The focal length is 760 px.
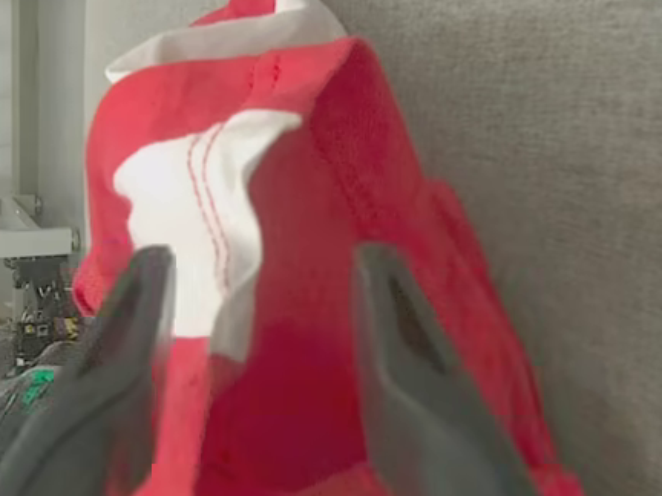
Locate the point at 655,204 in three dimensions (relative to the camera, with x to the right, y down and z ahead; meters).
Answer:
(0.056, -0.008, 0.138)

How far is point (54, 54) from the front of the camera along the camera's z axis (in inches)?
107.11

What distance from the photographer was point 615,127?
144 mm

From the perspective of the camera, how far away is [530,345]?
165mm

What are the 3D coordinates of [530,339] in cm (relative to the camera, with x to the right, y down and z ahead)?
(4.1, 1.9, 16.5)

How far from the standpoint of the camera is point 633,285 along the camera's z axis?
0.14m

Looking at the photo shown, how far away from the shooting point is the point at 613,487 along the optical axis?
15.0 centimetres

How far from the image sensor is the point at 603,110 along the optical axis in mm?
147

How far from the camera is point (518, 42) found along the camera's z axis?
0.16 meters

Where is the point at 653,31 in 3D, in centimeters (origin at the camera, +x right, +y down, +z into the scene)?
(5.7, -3.9, 13.7)

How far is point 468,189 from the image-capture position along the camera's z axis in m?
0.18

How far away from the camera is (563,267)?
0.513ft
